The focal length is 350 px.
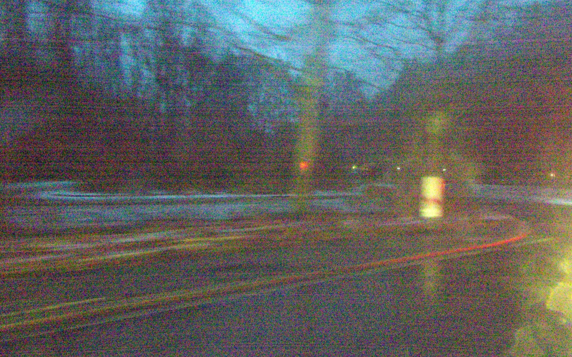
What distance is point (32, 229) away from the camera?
250 inches

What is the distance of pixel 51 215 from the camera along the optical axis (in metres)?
6.71

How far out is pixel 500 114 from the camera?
1472cm

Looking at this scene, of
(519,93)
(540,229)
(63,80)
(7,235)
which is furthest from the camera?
(519,93)

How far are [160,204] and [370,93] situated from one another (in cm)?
626

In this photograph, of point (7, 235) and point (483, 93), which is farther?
point (483, 93)

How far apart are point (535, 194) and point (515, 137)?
87.4 feet

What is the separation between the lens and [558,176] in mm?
47868

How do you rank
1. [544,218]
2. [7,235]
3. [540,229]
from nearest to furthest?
[7,235] → [540,229] → [544,218]

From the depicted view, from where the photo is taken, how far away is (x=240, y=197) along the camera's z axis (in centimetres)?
807

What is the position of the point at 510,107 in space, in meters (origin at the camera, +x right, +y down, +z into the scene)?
(10.27, -3.14, 15.60)

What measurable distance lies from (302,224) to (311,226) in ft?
0.70

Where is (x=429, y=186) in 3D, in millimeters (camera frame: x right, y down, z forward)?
(3594, 198, 8635)

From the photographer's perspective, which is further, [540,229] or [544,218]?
[544,218]

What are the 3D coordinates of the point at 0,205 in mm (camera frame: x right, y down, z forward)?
(-5769, 530, 7163)

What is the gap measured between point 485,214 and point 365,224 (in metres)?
4.92

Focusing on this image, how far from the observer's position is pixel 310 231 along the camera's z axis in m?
7.23

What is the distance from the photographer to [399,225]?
8277 millimetres

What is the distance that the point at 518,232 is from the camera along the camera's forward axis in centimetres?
850

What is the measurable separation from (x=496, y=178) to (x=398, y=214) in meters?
50.1

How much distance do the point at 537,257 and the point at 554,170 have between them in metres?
53.1

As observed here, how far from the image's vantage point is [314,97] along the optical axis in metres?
8.48

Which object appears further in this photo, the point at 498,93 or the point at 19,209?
the point at 498,93
